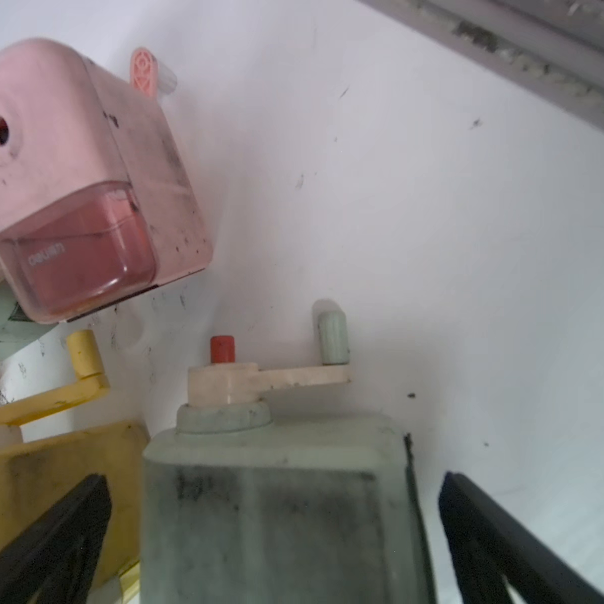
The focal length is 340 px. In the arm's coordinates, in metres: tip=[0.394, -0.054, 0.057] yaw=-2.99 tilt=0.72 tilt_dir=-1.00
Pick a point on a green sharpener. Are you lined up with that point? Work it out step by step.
Green sharpener: at (281, 538)
Spot straight below the gripper: (277, 492)
Gap right in the picture ≈ 0.004 m
Gap up in the picture ≈ -0.006 m
Picture right, in the arm's axes = (cos(yaw), sin(yaw)) = (cos(-2.99), sin(-2.99)) = (-0.989, -0.151)
Picture up, in the arm's axes = (-sin(yaw), cos(yaw)) = (0.151, -0.989)
Move = gap right × picture right + gap up × picture up = 0.004 × (-0.989, -0.151) + (-0.006) × (0.151, -0.989) = (-0.005, 0.005) m
New position = tip + move = (0.394, -0.054) + (-0.005, 0.005) = (0.389, -0.049) m
Length of the move = √((-0.005)² + 0.005²) = 0.007 m
Lined up (within 0.02 m)? 0.007 < 0.02, so yes
